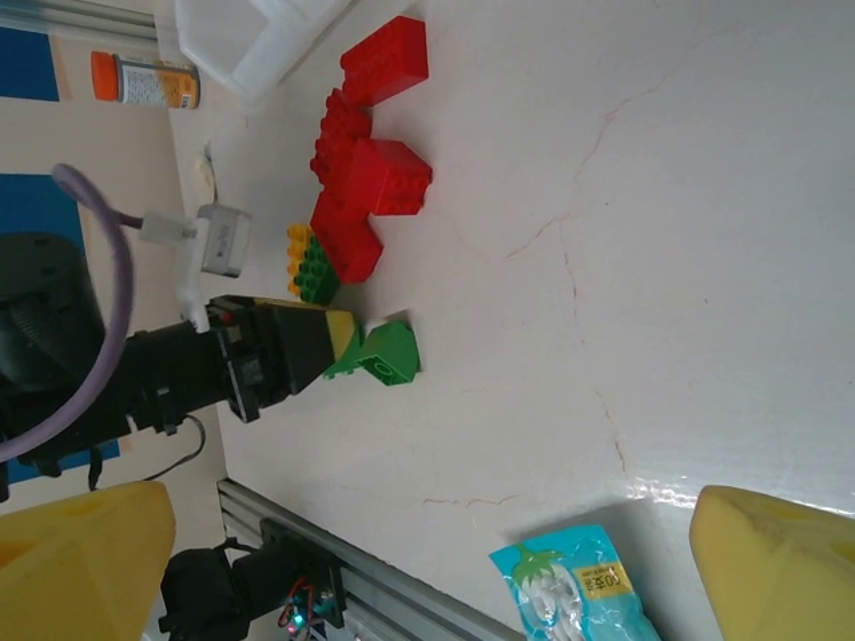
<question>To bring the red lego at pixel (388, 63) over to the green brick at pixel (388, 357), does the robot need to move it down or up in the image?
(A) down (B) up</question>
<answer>(A) down</answer>
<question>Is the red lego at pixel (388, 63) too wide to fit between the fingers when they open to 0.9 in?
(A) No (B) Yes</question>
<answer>(B) Yes</answer>
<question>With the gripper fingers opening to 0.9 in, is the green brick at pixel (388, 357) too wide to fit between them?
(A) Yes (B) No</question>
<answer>(A) Yes</answer>
